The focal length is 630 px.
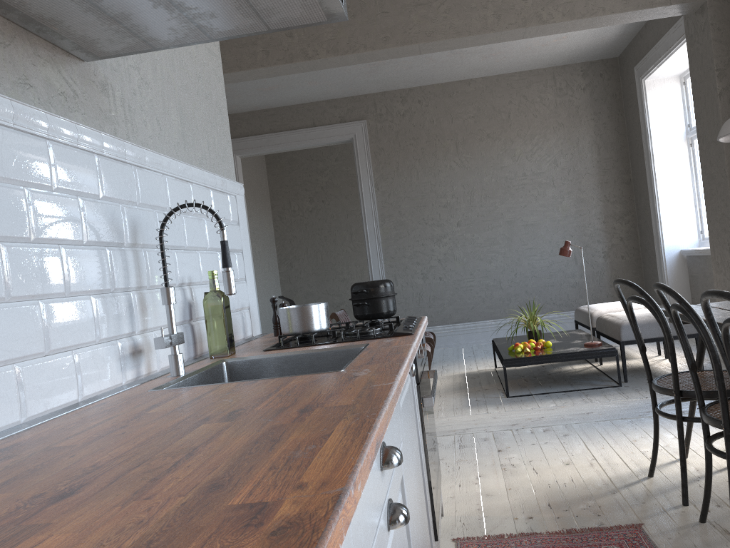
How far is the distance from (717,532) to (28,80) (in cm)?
254

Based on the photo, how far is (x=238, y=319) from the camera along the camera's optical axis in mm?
2497

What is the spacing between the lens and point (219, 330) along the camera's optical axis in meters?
2.02

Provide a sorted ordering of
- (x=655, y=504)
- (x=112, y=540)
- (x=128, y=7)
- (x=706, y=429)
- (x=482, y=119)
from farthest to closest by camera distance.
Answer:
(x=482, y=119) → (x=655, y=504) → (x=706, y=429) → (x=128, y=7) → (x=112, y=540)

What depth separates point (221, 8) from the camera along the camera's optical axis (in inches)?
57.3

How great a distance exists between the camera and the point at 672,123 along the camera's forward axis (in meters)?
6.81

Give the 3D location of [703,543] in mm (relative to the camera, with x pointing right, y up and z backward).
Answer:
(1080, -932, -2187)

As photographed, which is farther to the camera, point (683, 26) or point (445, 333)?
point (445, 333)

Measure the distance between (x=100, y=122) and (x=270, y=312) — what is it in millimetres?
8230

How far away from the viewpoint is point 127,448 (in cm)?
94

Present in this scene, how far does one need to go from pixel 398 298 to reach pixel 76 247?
21.6ft

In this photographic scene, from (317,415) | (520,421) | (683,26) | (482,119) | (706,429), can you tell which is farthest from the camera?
(482,119)

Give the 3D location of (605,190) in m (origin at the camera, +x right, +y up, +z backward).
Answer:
(2.61, 1.02, -7.73)

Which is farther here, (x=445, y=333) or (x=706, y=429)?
(x=445, y=333)

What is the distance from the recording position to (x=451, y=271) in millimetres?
7922

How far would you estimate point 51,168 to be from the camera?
1.42m

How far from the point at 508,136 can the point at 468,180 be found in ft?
2.41

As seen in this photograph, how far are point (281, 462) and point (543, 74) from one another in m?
7.76

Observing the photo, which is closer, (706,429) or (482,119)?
(706,429)

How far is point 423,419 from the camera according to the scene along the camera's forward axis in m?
2.00

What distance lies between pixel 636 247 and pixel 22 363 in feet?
24.5

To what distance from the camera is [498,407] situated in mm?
4502

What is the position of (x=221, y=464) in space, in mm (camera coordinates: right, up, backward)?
(-213, -238, -789)
